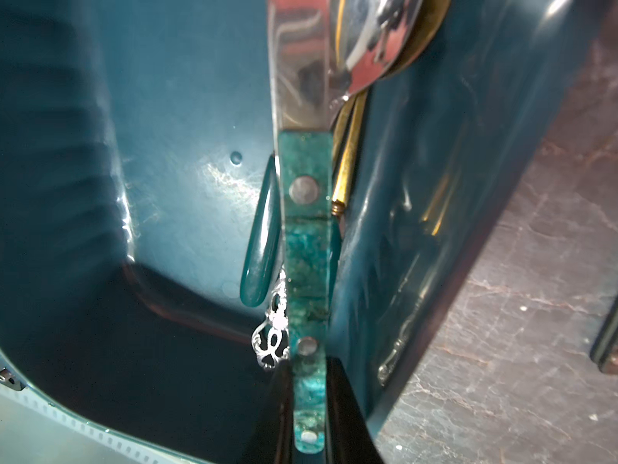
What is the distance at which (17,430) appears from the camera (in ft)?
1.073

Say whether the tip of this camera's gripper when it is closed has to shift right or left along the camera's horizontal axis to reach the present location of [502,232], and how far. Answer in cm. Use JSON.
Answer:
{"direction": "right", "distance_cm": 9.0}

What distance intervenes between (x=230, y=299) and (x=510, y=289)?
15.5cm

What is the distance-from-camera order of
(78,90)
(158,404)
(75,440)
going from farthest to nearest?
(75,440)
(158,404)
(78,90)

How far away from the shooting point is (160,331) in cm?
16.1

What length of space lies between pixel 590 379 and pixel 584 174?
0.392 feet

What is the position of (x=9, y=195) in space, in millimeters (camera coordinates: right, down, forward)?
(-120, -14, 104)

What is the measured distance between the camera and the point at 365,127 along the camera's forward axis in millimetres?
105

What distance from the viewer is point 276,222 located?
129 mm

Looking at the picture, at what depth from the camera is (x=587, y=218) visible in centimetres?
11.2

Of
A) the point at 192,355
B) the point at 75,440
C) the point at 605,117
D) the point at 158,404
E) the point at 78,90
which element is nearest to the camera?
the point at 605,117

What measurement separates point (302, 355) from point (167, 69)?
121 millimetres

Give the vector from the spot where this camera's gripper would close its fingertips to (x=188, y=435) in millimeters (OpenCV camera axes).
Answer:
(-61, 46, 36)

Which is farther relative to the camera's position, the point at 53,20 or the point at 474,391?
the point at 474,391

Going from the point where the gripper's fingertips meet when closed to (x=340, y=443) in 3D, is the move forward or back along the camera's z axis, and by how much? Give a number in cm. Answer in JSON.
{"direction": "back", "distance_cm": 3.7}

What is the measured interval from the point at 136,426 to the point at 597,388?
0.252 m

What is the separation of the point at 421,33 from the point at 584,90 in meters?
0.066

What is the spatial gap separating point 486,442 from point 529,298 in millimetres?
122

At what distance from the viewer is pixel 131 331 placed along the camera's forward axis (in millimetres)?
155

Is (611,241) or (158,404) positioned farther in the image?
(158,404)

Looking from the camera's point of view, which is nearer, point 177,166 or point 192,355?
point 177,166

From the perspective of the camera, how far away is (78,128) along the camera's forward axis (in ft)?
0.395

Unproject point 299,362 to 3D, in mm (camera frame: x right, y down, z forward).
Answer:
(-3, 32, 69)

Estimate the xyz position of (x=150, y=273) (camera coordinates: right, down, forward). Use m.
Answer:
(-0.101, 0.025, 0.165)

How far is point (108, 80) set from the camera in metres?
0.118

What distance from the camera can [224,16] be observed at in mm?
99

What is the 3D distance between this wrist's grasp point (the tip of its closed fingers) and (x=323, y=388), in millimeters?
24
